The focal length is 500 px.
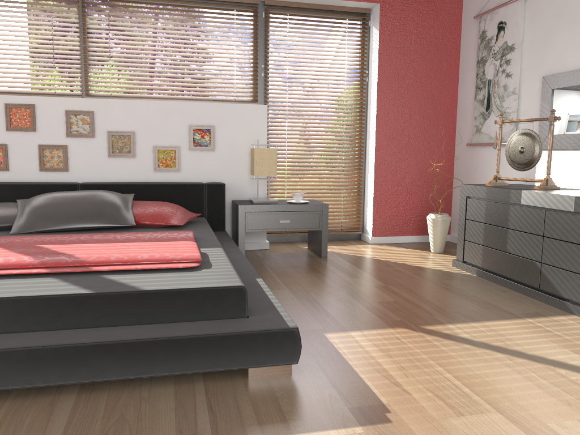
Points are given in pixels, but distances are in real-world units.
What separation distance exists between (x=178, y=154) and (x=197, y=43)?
1.01m

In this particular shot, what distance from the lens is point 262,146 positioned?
163 inches

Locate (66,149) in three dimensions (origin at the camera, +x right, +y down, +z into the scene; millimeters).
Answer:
(-1686, -511, 3791)

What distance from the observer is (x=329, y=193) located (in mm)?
4622

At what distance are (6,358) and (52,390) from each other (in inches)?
8.1

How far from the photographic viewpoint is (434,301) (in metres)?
2.79

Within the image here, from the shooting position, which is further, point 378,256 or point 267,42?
point 267,42

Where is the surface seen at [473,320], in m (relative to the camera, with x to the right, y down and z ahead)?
(0.90, 0.51, 2.48)

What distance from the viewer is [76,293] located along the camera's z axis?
176cm

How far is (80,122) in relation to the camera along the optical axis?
3.80 meters

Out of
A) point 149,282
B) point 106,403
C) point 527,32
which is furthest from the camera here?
point 527,32

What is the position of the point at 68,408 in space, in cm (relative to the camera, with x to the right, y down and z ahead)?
(-70, 60, 158)

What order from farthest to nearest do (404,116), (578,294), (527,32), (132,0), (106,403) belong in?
(404,116) → (132,0) → (527,32) → (578,294) → (106,403)

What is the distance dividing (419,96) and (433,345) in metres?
2.94

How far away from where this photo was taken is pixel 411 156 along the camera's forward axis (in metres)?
4.58

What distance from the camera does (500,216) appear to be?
3.18 metres

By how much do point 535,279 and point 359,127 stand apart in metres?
2.24

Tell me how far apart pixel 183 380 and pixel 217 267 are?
554mm

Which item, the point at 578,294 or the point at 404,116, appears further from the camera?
the point at 404,116

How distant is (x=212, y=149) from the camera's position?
4045 millimetres

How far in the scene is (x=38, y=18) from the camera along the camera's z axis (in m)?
3.89

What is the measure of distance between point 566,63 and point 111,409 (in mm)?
3414

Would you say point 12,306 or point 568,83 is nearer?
point 12,306
